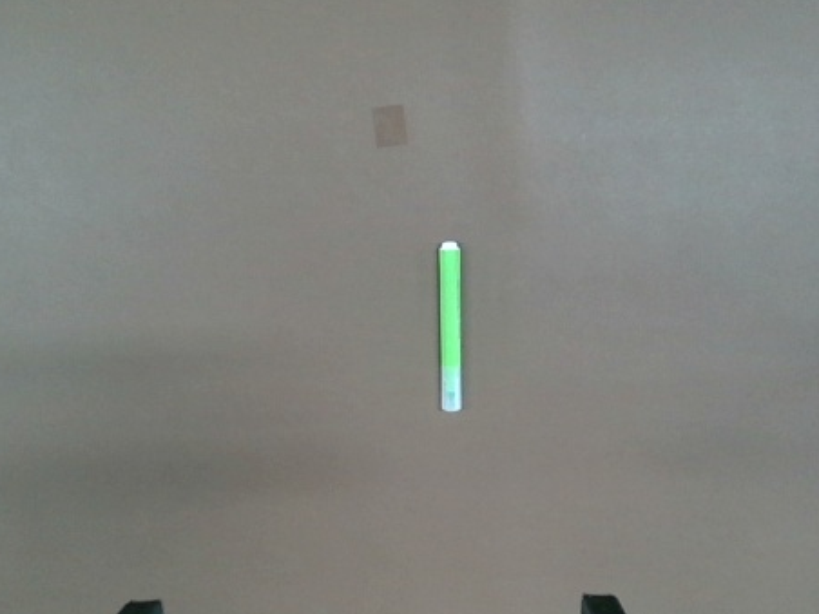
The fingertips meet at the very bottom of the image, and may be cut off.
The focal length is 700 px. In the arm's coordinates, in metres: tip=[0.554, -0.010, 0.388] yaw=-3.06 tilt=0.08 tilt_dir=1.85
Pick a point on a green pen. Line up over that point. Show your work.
Green pen: pixel (448, 250)
Where the gripper would land: (399, 340)
Offset right in the image ≈ 0.039 m
Offset up in the image ≈ 0.069 m
Image right, in the arm's axes = (cos(yaw), sin(yaw)) = (cos(-3.06), sin(-3.06)) = (-0.997, -0.082)
Image up, in the arm's axes = (-sin(yaw), cos(yaw)) = (0.082, -0.997)
Move = offset right · image right + offset up · image up = 0.039 · (-0.997, -0.082) + 0.069 · (0.082, -0.997) = (-0.033, -0.072) m
New position = tip + move = (0.554, -0.010) + (-0.033, -0.072) = (0.521, -0.082) m
Length of the move = √((-0.033)² + (-0.072)²) = 0.079 m
Lined up before the move (within 0.02 m)? 0.079 ≥ 0.02, so no
